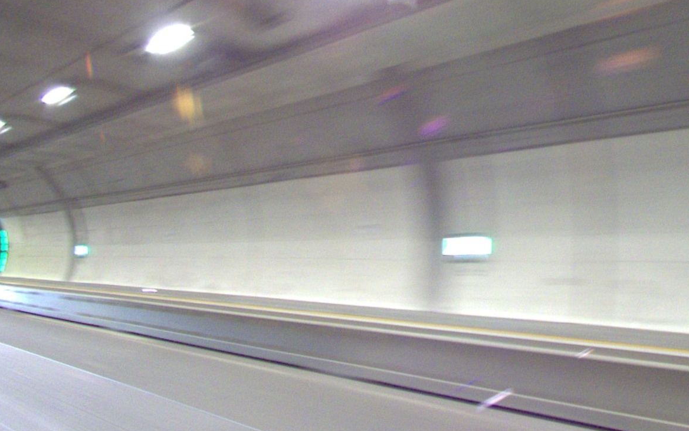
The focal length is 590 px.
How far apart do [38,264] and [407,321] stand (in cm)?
2424

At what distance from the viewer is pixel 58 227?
90.6ft

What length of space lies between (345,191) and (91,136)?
9.10 metres

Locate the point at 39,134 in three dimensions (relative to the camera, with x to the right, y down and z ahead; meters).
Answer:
(-8.96, -2.32, 19.06)

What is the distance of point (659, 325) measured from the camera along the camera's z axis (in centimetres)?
825

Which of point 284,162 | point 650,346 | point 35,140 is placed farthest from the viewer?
point 35,140

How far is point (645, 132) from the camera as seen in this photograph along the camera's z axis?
8.47 metres

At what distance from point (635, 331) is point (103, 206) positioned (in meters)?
20.3

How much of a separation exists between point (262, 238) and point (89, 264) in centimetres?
1197

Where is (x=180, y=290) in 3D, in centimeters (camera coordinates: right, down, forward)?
(-506, 228, 1924)

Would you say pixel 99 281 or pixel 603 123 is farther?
pixel 99 281

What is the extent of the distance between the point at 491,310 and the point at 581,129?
3528 mm

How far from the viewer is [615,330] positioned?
28.5 ft

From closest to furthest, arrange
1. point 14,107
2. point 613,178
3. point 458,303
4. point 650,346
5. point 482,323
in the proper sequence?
point 650,346, point 613,178, point 482,323, point 458,303, point 14,107

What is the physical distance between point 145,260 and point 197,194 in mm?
4383

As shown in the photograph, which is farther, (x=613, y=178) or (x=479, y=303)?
(x=479, y=303)

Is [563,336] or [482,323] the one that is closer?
[563,336]

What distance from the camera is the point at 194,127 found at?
16507 mm

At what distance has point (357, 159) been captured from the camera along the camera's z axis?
1298cm

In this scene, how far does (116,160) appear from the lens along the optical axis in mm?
20856

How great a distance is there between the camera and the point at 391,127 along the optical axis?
12011mm

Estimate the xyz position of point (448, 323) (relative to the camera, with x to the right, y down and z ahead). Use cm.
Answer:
(191, 192, 1058)

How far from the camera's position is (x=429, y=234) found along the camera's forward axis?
11.9 meters
